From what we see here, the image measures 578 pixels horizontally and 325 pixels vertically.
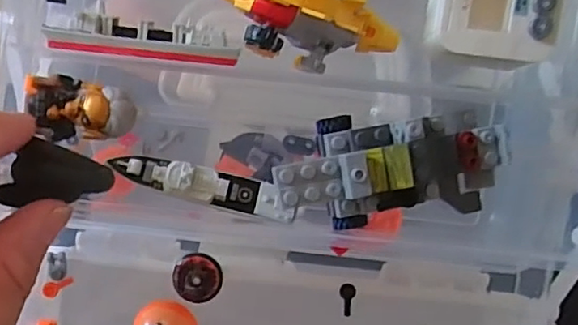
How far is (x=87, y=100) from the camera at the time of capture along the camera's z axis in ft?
0.720

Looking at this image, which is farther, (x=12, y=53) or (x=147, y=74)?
(x=147, y=74)

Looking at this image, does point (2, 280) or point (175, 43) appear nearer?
point (2, 280)

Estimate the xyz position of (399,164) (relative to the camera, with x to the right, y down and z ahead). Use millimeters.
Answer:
(39, 1, 215)

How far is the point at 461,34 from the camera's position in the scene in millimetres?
222

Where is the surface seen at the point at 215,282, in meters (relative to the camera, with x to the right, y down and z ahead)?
(-0.035, 0.056, 0.270)

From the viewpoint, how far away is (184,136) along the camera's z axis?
0.271 m

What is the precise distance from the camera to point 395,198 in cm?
22.2

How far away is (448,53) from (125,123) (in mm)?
124

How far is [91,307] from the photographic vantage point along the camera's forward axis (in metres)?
0.347

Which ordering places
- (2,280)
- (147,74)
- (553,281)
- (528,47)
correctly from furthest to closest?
(147,74) > (553,281) > (528,47) > (2,280)

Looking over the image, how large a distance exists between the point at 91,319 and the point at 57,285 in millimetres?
86

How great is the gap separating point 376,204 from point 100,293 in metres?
0.207

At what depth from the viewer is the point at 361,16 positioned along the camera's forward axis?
224 mm

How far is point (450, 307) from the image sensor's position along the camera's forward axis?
31.3 cm

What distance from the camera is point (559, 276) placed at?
0.254m

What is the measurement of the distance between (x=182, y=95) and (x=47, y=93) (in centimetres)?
11.6

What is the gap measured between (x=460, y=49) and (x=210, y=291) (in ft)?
0.487

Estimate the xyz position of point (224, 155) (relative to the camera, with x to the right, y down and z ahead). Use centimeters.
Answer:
(-3.0, -0.3, 26.8)

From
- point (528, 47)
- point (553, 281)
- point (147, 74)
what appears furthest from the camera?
point (147, 74)

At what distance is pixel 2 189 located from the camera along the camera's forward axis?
21.4 cm

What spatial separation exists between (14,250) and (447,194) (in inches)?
6.27
